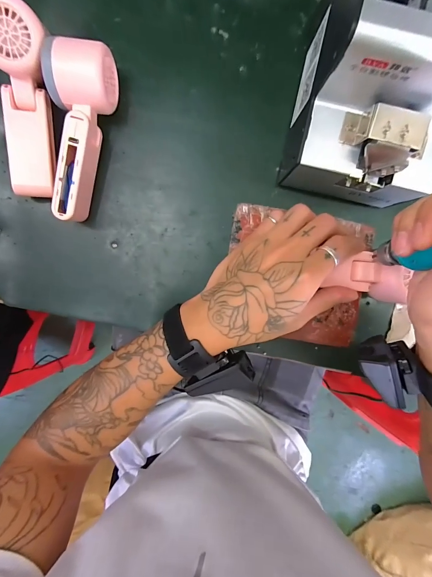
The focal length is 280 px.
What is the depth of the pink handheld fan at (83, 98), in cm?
28.7
